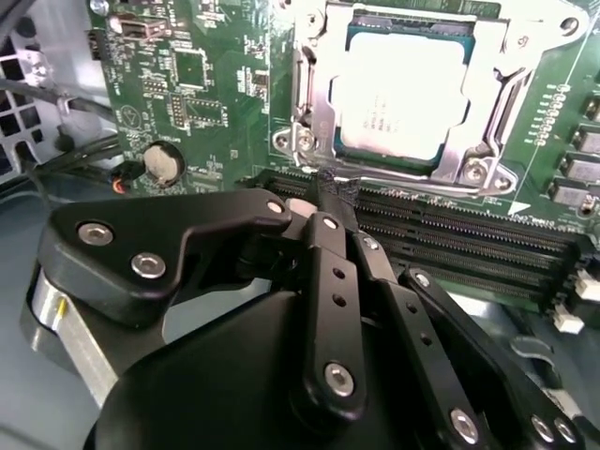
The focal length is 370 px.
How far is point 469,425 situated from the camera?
0.214 feet

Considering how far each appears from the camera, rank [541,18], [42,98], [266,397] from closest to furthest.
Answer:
[266,397], [541,18], [42,98]

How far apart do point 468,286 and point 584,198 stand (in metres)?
0.063

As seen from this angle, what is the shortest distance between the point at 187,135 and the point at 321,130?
73mm

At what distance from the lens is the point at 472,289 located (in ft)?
0.582

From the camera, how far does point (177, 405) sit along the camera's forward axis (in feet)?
0.178

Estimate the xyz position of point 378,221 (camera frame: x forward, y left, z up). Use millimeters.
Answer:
(174, -37, 1)

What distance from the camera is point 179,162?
19.2 cm

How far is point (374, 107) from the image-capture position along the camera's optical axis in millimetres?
140

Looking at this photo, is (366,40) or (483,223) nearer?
(366,40)

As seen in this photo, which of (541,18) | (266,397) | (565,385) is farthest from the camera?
(565,385)

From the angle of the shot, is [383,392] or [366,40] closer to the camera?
[383,392]

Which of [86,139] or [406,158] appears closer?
[406,158]

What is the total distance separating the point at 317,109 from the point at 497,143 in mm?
69

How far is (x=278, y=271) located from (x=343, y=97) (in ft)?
0.241

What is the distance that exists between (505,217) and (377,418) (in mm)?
119

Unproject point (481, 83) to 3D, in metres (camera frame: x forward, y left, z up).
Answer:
(0.125, -0.062, 0.047)

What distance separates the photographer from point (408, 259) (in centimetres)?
18.0

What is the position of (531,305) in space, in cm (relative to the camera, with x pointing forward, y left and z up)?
(17.1, -10.8, -3.8)

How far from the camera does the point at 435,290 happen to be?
11.7cm

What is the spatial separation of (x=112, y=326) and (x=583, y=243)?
166 millimetres

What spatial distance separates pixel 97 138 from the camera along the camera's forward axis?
0.230 meters

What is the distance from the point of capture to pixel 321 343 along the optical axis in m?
0.067
